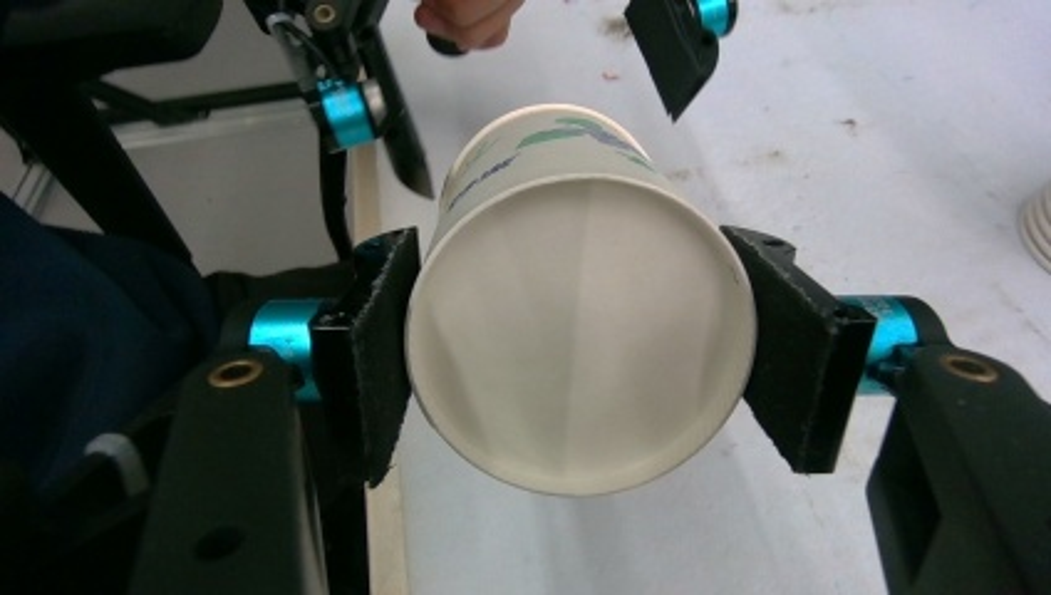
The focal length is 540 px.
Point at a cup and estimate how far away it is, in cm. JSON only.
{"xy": [583, 323], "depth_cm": 8.3}
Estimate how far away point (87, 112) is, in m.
0.386
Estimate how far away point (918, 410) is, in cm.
6.4
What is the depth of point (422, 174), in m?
0.140
